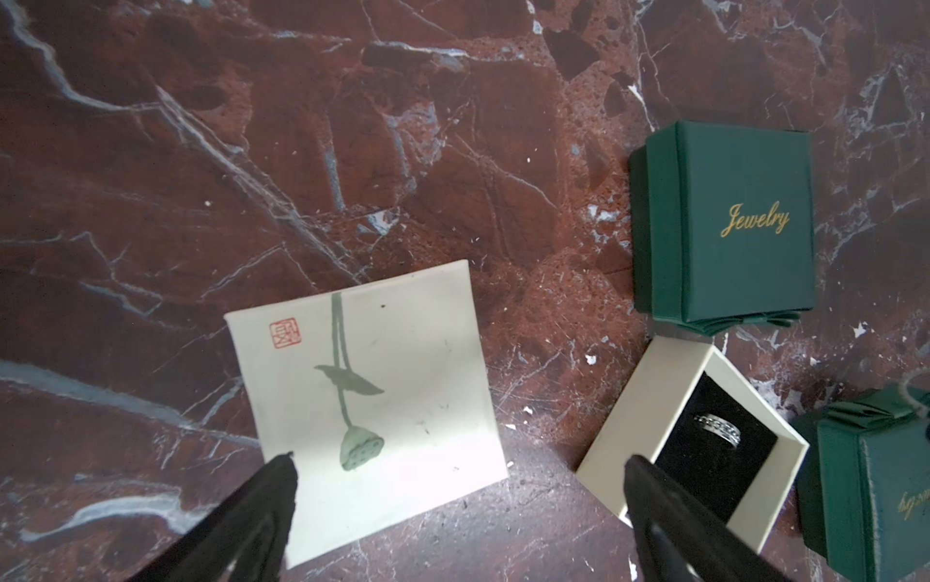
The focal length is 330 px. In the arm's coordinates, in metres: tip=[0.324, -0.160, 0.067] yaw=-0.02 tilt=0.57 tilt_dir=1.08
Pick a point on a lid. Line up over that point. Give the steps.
Lid: pixel (372, 403)
Where the gripper would land: (438, 429)
Error right in the image ≈ -0.025 m
Error up in the image ≈ 0.011 m
Image right, in the arm's axes = (cos(yaw), sin(yaw)) = (cos(-0.02), sin(-0.02)) = (1.000, -0.020)
Image up, in the arm's axes = (-sin(yaw), cos(yaw)) = (0.020, 1.000)
Move = error right * image right + error up * image up = -0.025 * (1.000, -0.020) + 0.011 * (0.020, 1.000) = (-0.025, 0.011) m
New position = tip + move = (0.324, -0.160) + (-0.025, 0.011) = (0.299, -0.149) m
Distance to move = sqrt((-0.025)^2 + 0.011^2) = 0.027 m
Lined up before moving (within 0.02 m)? 0.027 >= 0.02, so no
